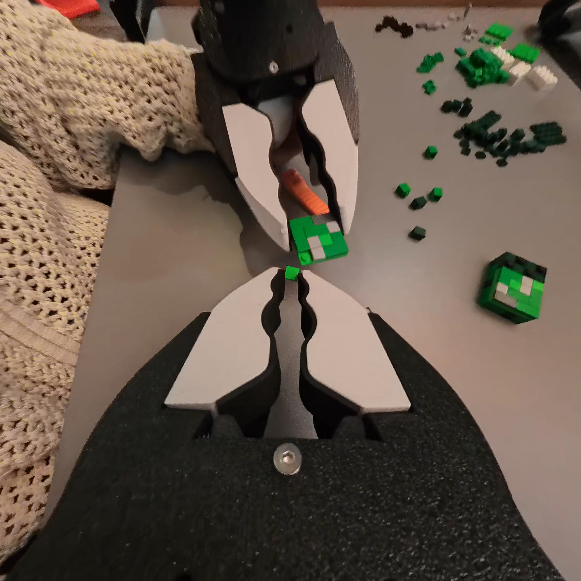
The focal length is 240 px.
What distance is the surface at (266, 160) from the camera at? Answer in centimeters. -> 15.0 cm
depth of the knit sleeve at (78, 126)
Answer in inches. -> 8.6 in
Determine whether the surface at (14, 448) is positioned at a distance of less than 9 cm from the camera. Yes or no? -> no
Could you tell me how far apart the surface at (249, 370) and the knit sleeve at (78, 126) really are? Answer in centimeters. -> 28.5 cm
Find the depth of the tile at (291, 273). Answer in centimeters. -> 14.4 cm
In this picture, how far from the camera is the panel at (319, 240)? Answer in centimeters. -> 15.8 cm
